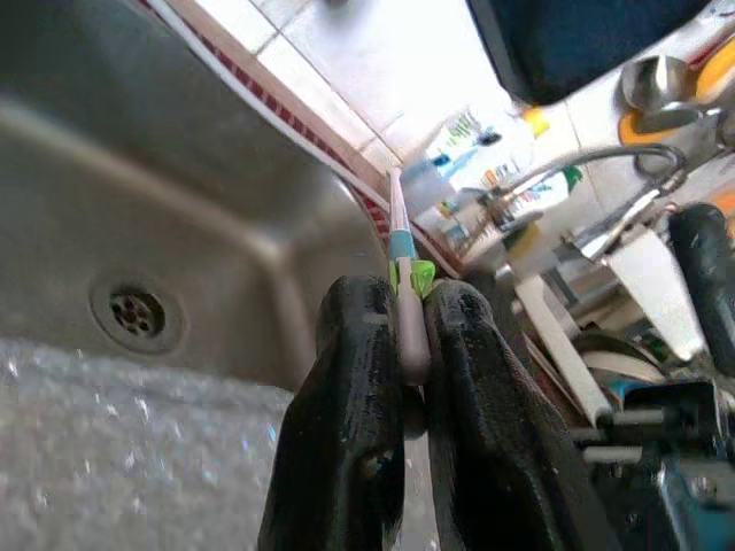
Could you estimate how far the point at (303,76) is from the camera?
52.6 centimetres.
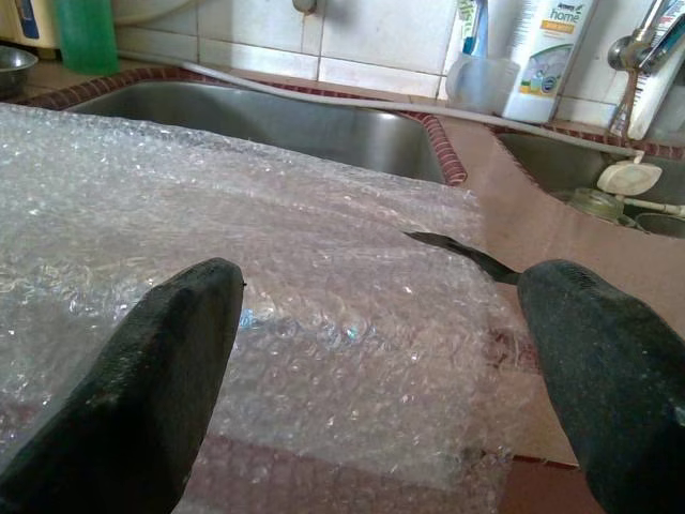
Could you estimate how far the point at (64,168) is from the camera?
25.3 centimetres.
